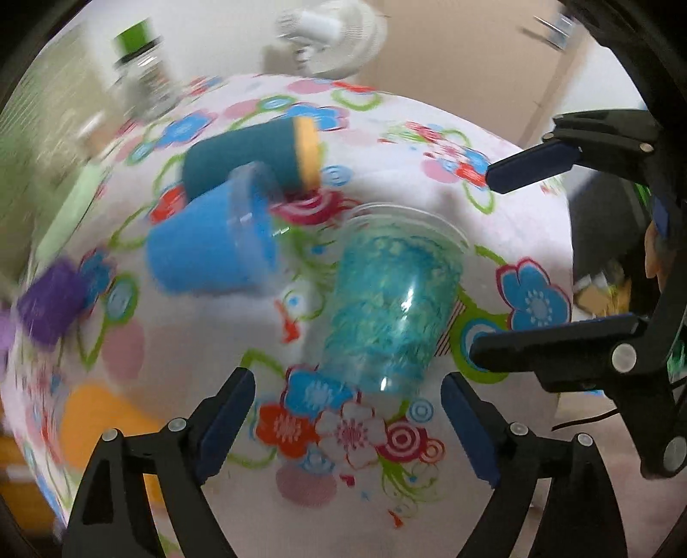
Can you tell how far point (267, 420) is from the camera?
14.3 cm
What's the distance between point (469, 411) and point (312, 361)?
9.9 cm
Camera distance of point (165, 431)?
6.3 cm
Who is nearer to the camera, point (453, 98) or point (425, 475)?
point (425, 475)
